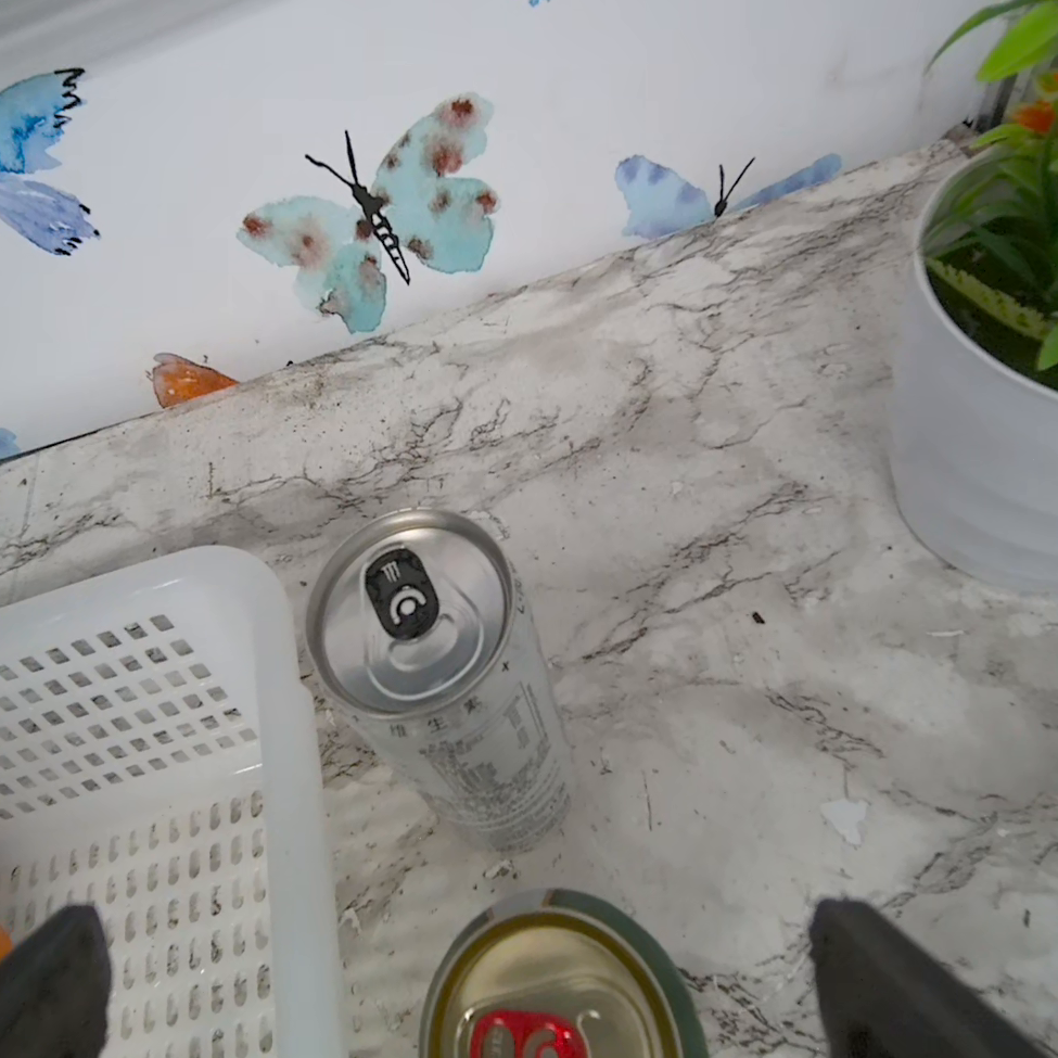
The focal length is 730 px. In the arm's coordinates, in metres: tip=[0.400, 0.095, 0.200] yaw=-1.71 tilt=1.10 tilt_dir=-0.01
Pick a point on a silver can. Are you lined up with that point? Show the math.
Silver can: at (419, 620)
Where the gripper would land if it went straight down: (531, 1013)
Gap right in the picture ≈ -0.018 m
Gap up in the picture ≈ 0.074 m
Picture right, in the arm's axes = (cos(yaw), sin(yaw)) = (cos(-1.71), sin(-1.71)) = (-0.139, -0.990)
Picture up, in the arm's axes = (-sin(yaw), cos(yaw)) = (0.990, -0.139)
Move = gap right * picture right + gap up * picture up = -0.018 * (-0.139, -0.990) + 0.074 * (0.990, -0.139) = (0.076, 0.008) m
New position = tip + move = (0.400, 0.095) + (0.076, 0.008) = (0.476, 0.103) m
Length of the move = sqrt(0.076^2 + 0.008^2) = 0.076 m
Lined up (within 0.02 m)? 0.076 >= 0.02, so no
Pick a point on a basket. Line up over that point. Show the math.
Basket: at (72, 751)
Where the gripper would land if it went straight down: (531, 1013)
Gap right in the picture ≈ -0.194 m
Gap up in the picture ≈ 0.093 m
Picture right, in the arm's axes = (cos(yaw), sin(yaw)) = (cos(-1.71), sin(-1.71)) = (-0.139, -0.990)
Picture up, in the arm's axes = (-sin(yaw), cos(yaw)) = (0.990, -0.139)
Move = gap right * picture right + gap up * picture up = -0.194 * (-0.139, -0.990) + 0.093 * (0.990, -0.139) = (0.119, 0.179) m
New position = tip + move = (0.400, 0.095) + (0.119, 0.179) = (0.519, 0.274) m
Length of the move = sqrt(0.119^2 + 0.179^2) = 0.215 m
Lined up before the move (within 0.02 m)? 0.215 >= 0.02, so no
